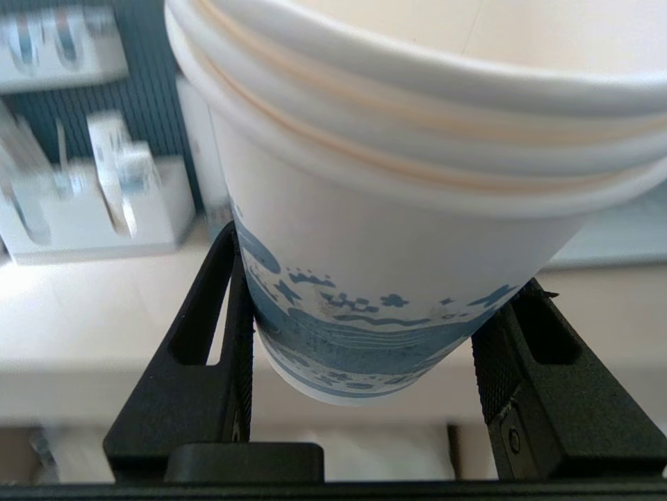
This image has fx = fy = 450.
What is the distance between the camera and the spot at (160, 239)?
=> 69.3 centimeters
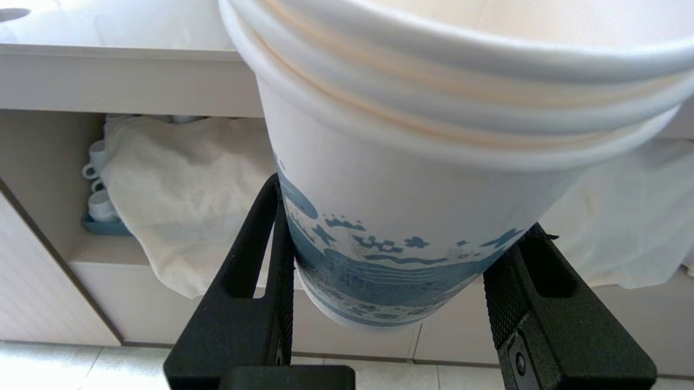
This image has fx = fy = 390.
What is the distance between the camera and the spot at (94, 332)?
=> 105.0 centimeters
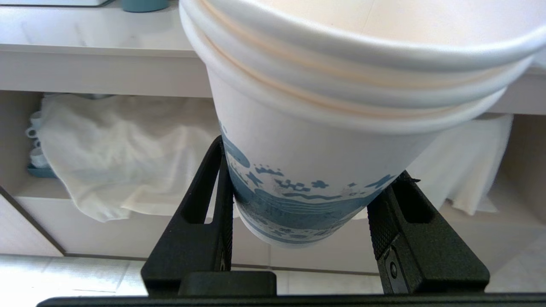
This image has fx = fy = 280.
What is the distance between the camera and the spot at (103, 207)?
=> 85.7 centimeters
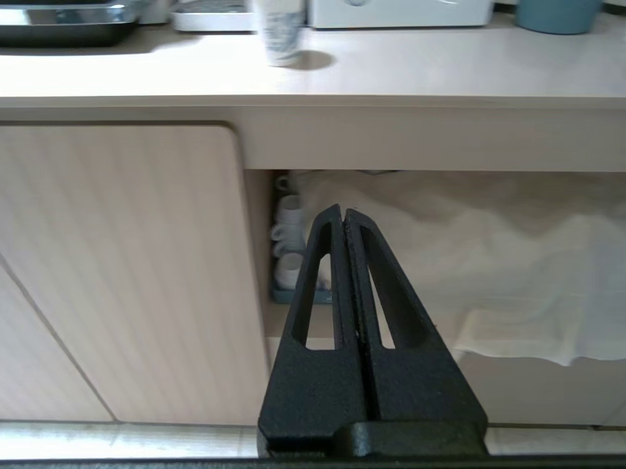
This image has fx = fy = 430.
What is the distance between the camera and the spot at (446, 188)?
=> 80.9 centimeters
